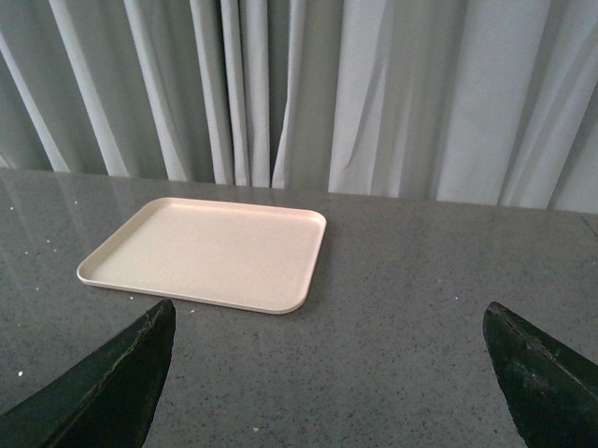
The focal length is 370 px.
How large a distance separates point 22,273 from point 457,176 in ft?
2.175

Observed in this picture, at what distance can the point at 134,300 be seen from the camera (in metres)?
0.452

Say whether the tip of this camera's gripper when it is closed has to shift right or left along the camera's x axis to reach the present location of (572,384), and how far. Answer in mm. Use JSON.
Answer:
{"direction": "right", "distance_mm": 45}

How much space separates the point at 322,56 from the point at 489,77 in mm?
242

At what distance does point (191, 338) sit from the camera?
1.312 ft

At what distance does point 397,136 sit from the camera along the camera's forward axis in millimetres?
600

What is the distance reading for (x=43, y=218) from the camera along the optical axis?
2.023 feet

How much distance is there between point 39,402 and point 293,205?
58.7 cm

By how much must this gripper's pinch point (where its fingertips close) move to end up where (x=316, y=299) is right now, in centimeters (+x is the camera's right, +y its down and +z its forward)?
(1.3, 6.3, 34.8)

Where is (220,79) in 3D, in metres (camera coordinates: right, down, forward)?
(-0.130, -0.247, 0.615)

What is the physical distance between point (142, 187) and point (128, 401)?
704 mm

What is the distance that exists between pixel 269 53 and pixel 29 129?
1.858 feet

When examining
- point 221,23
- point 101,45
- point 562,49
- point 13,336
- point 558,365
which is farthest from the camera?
point 101,45

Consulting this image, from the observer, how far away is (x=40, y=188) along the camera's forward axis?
71.6 cm

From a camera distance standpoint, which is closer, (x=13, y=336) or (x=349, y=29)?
(x=13, y=336)

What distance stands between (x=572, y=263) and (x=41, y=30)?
92.6cm

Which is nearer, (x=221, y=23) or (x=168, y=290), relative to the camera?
(x=168, y=290)

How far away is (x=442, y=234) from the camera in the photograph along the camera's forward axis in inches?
22.26

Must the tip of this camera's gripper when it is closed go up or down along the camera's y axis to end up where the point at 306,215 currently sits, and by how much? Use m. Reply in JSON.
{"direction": "up", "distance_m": 0.044}

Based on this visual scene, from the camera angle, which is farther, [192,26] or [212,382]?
[192,26]

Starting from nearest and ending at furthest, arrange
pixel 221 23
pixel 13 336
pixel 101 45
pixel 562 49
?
pixel 13 336 → pixel 562 49 → pixel 221 23 → pixel 101 45

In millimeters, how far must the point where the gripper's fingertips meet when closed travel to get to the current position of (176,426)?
288

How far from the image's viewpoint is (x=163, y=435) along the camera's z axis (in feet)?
1.023

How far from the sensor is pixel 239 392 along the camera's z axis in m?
0.345

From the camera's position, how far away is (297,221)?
0.599m

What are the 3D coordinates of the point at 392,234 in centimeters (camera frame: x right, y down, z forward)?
(14.2, 1.0, 56.7)

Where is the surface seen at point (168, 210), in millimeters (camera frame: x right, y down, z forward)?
(-223, -31, 634)
